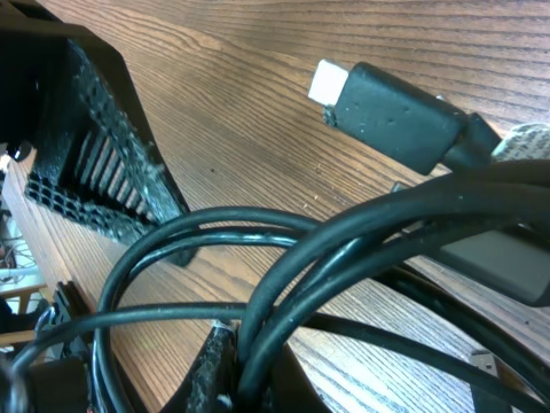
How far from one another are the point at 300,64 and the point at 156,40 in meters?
0.22

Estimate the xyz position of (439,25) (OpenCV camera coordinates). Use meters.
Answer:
(0.096, -0.106, 0.221)

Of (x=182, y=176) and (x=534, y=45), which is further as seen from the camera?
(x=182, y=176)

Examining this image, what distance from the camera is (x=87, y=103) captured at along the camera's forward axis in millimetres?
119

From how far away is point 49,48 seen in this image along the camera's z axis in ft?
0.37

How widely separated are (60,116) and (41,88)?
0.01 metres

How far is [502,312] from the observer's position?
0.629ft

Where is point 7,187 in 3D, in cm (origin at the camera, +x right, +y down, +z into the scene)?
(-56.2, -4.0, 74.9)

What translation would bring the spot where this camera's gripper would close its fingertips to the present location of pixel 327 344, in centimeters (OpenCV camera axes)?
(4.0, 5.9, 15.8)

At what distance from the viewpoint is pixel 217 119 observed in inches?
13.38

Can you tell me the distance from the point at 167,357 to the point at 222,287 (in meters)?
0.11

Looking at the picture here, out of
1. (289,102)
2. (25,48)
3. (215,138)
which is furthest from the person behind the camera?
(215,138)

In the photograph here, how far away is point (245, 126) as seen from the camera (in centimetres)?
31.5

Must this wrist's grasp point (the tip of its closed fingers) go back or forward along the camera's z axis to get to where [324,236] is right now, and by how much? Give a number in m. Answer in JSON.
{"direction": "back", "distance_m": 0.030}

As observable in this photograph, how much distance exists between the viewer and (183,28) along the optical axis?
0.38m

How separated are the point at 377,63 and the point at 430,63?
0.111 feet

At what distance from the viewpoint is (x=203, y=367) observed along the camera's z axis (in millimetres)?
67

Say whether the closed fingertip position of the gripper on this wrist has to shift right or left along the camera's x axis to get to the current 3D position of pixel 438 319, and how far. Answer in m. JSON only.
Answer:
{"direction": "right", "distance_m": 0.096}

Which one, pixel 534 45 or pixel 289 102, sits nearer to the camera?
pixel 534 45

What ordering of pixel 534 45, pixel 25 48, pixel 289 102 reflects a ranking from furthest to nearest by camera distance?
pixel 289 102
pixel 534 45
pixel 25 48

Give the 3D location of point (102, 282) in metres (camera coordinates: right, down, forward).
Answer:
(-0.218, 0.096, 0.459)

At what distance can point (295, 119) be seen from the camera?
0.28m

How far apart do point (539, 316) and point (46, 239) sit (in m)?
0.64

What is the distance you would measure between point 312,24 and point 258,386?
0.895 feet

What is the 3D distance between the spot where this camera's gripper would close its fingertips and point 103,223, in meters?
0.07

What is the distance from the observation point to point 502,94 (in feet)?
0.65

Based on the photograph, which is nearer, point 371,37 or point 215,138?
point 371,37
